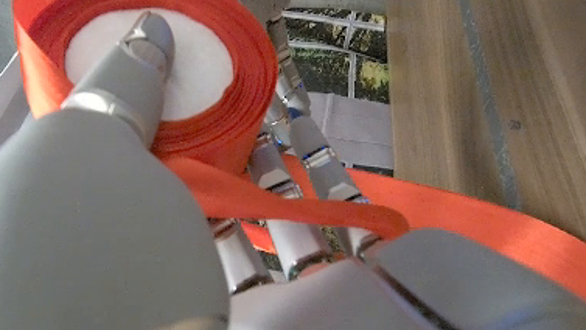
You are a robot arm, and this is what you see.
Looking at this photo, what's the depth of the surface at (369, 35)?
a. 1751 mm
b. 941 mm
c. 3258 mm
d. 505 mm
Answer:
b
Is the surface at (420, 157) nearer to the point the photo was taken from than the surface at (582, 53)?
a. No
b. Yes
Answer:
a
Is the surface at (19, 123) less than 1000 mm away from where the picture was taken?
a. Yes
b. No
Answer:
a
